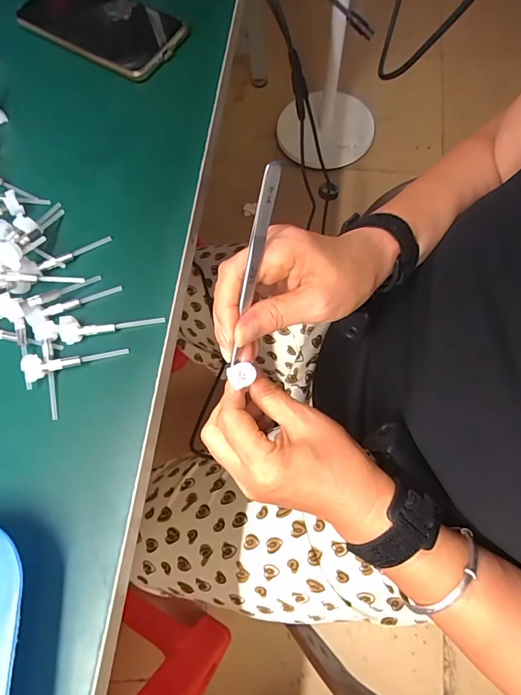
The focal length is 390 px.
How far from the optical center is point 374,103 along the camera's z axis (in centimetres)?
116.9

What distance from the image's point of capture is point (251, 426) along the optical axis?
249 millimetres

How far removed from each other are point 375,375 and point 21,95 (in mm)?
419

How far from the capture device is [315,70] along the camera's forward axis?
108.1cm

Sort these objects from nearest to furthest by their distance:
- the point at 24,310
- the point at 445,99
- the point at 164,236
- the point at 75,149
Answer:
1. the point at 24,310
2. the point at 164,236
3. the point at 75,149
4. the point at 445,99

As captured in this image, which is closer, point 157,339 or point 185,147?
point 157,339

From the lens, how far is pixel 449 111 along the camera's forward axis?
120.1cm

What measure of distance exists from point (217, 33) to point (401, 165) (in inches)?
37.43

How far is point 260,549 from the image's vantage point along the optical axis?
42.5 centimetres

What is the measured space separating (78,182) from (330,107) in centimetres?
105.7

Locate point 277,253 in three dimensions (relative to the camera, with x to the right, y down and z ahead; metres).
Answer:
(0.010, -0.056, 0.237)

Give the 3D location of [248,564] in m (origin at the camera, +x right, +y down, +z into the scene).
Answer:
(-0.013, 0.235, 0.426)

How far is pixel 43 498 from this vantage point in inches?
9.77

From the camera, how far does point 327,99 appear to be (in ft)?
3.792

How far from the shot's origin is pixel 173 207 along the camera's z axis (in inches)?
12.39

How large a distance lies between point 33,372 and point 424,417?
0.267m

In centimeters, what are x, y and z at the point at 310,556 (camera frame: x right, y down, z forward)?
(5.3, 21.8, 41.1)

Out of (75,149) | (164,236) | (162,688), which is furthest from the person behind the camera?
(162,688)

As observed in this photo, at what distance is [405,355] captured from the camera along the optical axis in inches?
12.42

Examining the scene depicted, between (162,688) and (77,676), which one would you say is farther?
(162,688)

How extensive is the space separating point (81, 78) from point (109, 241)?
0.608 ft

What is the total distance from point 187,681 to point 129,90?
86.2 cm
